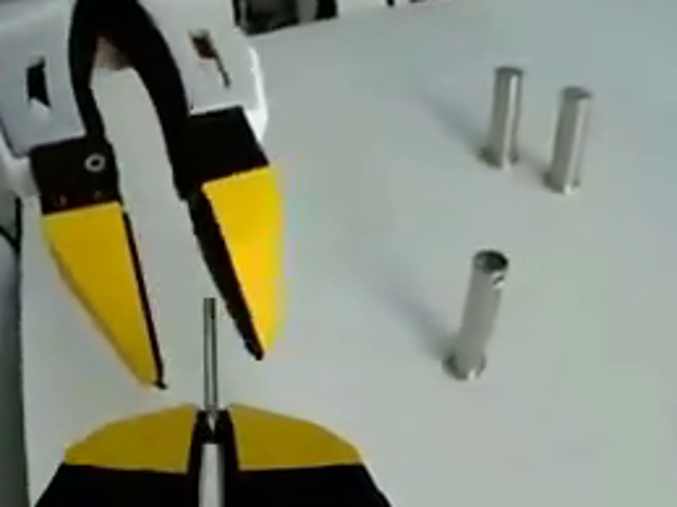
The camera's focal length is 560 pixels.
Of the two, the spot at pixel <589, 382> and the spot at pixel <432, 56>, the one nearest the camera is the spot at pixel <589, 382>.
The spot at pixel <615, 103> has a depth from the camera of 43 centimeters.
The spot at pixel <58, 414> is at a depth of 22 centimeters.
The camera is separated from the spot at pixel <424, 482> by 20 centimeters.
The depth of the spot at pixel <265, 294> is 14 centimeters.
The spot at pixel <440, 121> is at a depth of 41 centimeters.
